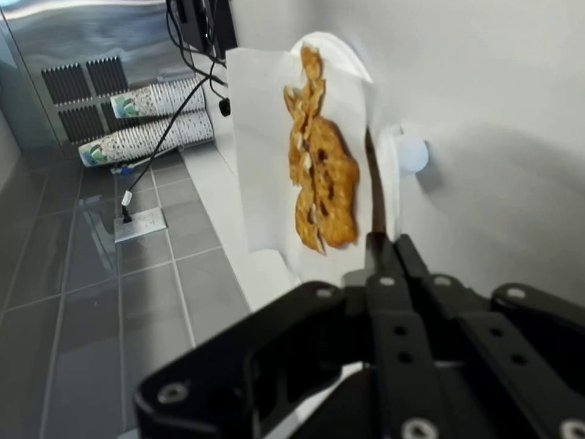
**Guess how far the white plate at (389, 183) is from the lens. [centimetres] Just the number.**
16.6

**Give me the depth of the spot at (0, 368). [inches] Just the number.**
28.9

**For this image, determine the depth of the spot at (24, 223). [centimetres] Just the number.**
119.0

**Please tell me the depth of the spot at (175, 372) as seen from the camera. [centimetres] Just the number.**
9.3

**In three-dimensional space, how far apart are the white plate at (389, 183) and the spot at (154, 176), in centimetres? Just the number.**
129.3

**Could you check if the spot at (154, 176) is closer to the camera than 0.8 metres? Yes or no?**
No

